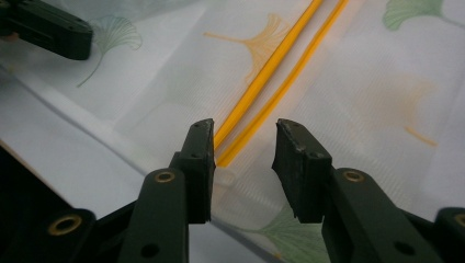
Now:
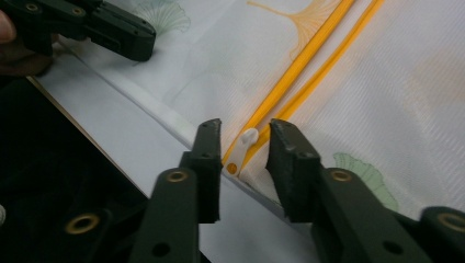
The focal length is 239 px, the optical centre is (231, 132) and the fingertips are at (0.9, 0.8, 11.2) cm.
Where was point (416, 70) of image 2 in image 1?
[354, 99]
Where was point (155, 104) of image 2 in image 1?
[108, 132]
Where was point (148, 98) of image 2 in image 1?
[100, 124]
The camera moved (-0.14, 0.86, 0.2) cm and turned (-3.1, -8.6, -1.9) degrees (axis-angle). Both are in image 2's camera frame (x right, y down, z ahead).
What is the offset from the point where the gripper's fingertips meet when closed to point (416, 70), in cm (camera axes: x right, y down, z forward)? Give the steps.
Match in image 1: (354, 99)
Lens distortion: small
With the camera's turn undone = (354, 99) rotated by (3.1, 8.6, 1.9) degrees = (406, 87)
Parallax in y = 87 − 70 = 17 px
Pixels from centre = 87 − 132 = -45 px
Depth = (focal length × move down − pixels from centre × move ahead) / parallax = (239 × 0.86 − (-45) × 0.2) / 17 = (205.54 − (-9)) / 17 = 214.54 / 17 = 12.6 cm
Right of the camera ≈ 9.9 cm
Down from the camera ≈ -3.3 cm
Offset = (right, down, depth) − fingertips = (9.9, -3.3, 12.6) − (0.9, 0.8, 11.2) = (9.0, -4.1, 1.4) cm
Between the fingers? no
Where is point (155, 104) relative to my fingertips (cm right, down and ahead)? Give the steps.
Match in image 1: (108, 132)
Lens distortion: small
With the camera's turn undone = (108, 132) rotated by (3.1, 8.6, 1.9) degrees = (151, 116)
Parallax in y = 116 − 104 = 12 px
Pixels from centre = 116 − 132 = -16 px
Depth = (focal length × move down − pixels from centre × move ahead) / parallax = (239 × 0.86 − (-16) × 0.2) / 12 = (205.54 − (-3.2)) / 12 = 208.74 / 12 = 17.4 cm
Right of the camera = (x − centre x) × depth / focal length = (155 − 231) × 17.4 / 239 = -5.5 cm
Down from the camera = (y − centre y) × depth / focal length = (104 − 132) × 17.4 / 239 = -2.0 cm
Offset = (right, down, depth) − fingertips = (-5.5, -2.0, 17.4) − (0.9, 0.8, 11.2) = (-6.4, -2.8, 6.2) cm
Between the fingers? no
